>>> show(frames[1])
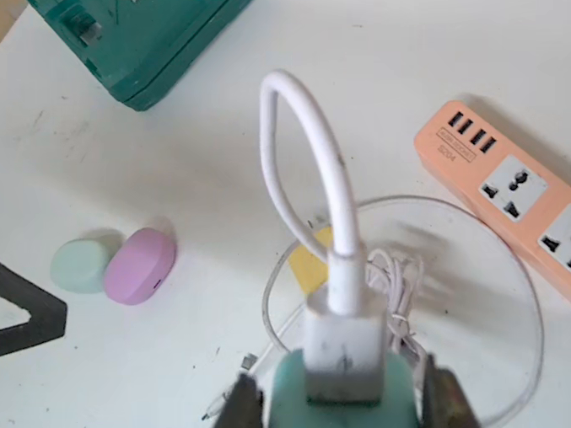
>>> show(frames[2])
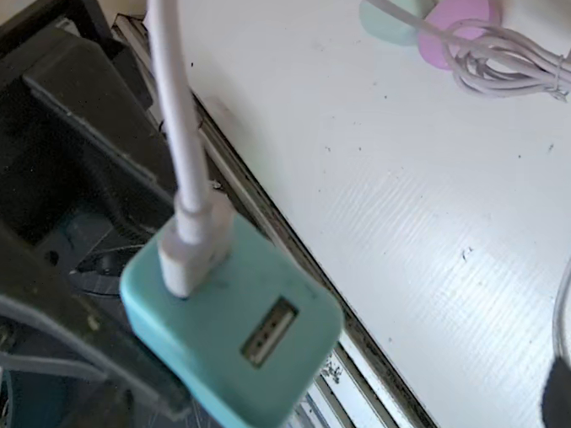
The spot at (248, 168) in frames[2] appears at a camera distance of 53.7 centimeters.
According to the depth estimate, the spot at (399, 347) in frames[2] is 41.7 centimeters from the camera.
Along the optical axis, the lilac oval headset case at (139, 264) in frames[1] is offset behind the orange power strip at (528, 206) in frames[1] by 12.8 centimeters.
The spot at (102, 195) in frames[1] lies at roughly 56.7 centimeters from the camera.
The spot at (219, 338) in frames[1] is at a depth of 46.5 centimeters.
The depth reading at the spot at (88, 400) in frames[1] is 49.5 centimeters.
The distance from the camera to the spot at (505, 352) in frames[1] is 37.4 centimeters.
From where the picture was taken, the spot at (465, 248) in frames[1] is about 40.4 centimeters away.
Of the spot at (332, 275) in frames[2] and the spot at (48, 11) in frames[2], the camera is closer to the spot at (48, 11) in frames[2].
